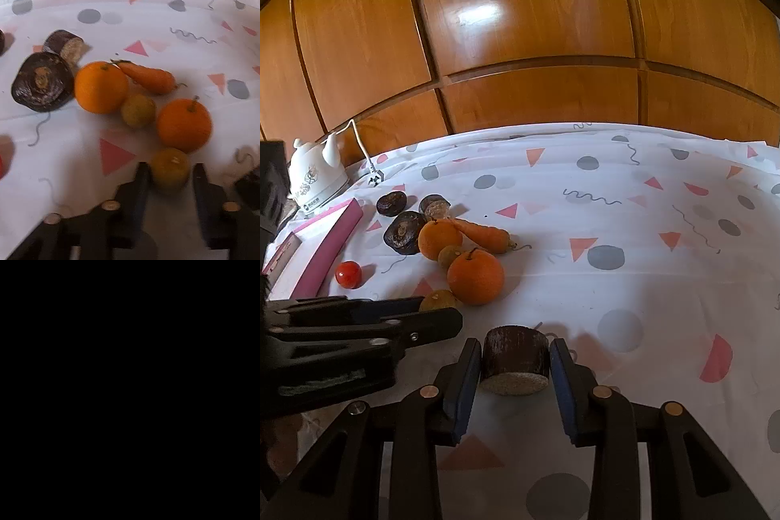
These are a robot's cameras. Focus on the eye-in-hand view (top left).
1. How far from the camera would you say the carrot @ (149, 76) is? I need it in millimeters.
That's 151 mm.
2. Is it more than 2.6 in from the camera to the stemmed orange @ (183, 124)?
yes
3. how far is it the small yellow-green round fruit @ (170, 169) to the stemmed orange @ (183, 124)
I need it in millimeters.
About 30 mm.
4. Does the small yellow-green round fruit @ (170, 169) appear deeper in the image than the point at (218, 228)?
yes
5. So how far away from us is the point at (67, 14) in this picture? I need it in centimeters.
Close to 21.6 cm.
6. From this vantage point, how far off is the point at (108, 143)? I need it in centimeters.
Close to 13.8 cm.
